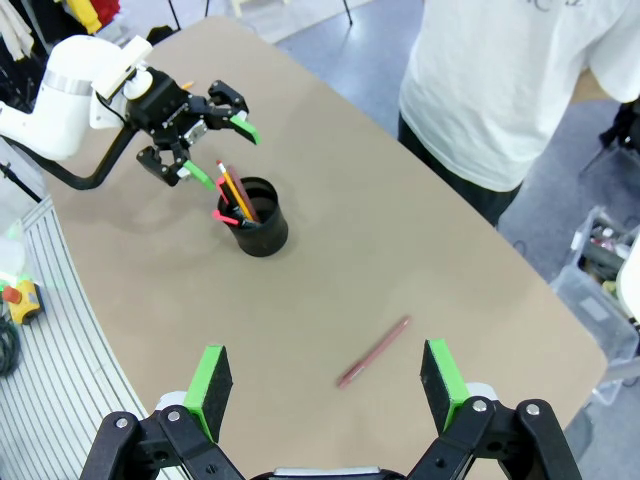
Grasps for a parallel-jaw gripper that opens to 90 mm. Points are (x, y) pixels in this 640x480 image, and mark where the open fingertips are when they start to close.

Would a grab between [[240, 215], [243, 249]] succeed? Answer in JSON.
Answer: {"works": true}

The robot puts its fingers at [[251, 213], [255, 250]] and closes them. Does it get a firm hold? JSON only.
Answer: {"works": true}

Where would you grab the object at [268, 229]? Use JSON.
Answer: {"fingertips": [[224, 236], [286, 212]]}

